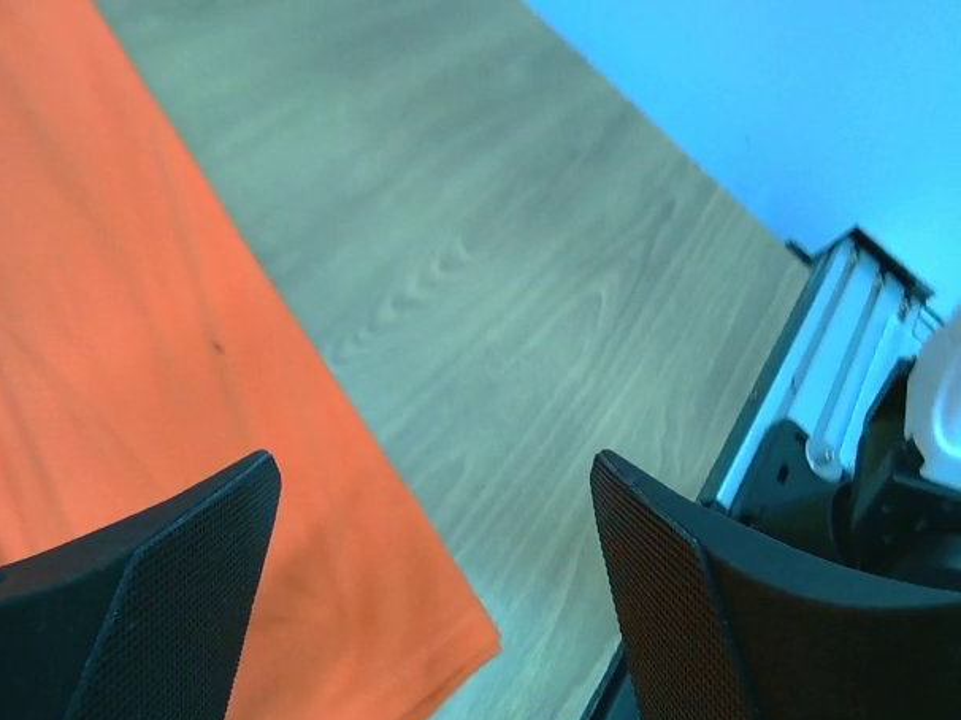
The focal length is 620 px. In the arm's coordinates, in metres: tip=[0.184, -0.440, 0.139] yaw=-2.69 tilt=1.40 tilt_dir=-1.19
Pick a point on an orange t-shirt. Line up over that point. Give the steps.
Orange t-shirt: at (127, 352)
Where the gripper would land: (325, 572)
Offset right in the picture: about -0.090 m
Offset up in the picture: about 0.080 m
Picture right, in the arm's axes = (cos(yaw), sin(yaw)) = (cos(-2.69), sin(-2.69)) = (-0.900, -0.436)
Picture up, in the arm's axes = (-sin(yaw), cos(yaw)) = (0.436, -0.900)
Move = offset right * picture right + offset up * picture up = -0.090 * (-0.900, -0.436) + 0.080 * (0.436, -0.900) = (0.116, -0.033) m
Goal = tip + move = (0.184, -0.440) + (0.116, -0.033) = (0.300, -0.473) m
Length of the move = sqrt(0.116^2 + (-0.033)^2) = 0.121 m
Lined up before the move (within 0.02 m)? 0.121 >= 0.02, so no
